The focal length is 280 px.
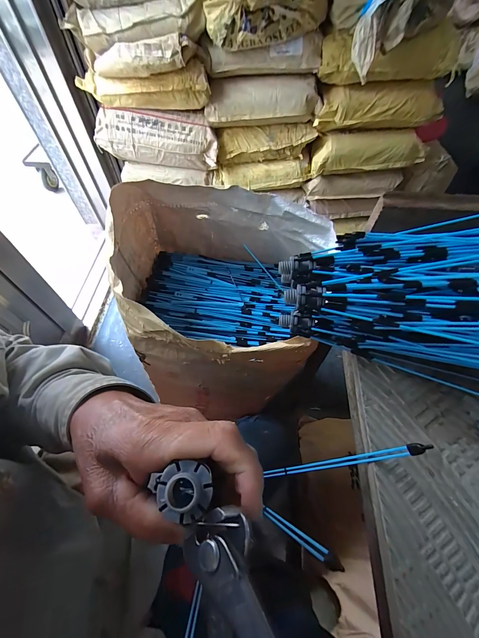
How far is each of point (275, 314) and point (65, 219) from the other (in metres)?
1.934

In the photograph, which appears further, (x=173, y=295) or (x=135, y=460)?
(x=173, y=295)

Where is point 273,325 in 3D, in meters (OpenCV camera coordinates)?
(0.066, 0.012, 0.544)

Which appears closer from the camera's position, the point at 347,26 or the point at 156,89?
the point at 347,26

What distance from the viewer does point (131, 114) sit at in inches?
40.09

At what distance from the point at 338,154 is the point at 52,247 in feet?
6.441

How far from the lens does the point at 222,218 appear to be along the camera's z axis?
607 mm

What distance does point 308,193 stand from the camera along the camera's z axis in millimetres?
1215

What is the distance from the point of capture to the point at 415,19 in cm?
78.4

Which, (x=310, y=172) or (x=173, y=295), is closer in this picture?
(x=173, y=295)

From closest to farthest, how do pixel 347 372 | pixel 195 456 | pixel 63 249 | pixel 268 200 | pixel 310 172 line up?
pixel 195 456
pixel 347 372
pixel 268 200
pixel 310 172
pixel 63 249

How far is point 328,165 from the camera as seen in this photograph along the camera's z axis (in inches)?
43.17

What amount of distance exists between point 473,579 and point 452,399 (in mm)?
138

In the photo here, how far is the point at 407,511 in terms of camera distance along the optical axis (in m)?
0.230

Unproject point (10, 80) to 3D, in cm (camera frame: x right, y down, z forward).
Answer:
(-78.0, -81.5, 96.1)

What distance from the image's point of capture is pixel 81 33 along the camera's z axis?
84.4cm

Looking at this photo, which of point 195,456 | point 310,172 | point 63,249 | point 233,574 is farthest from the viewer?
point 63,249

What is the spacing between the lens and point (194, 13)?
0.813 meters

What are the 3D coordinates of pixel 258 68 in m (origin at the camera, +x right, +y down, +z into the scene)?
(0.064, -0.837, 0.940)

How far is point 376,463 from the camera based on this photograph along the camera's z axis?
0.813ft

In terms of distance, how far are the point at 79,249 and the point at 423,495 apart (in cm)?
229.5

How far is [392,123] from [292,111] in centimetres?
36.7

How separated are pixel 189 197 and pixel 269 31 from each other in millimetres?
709
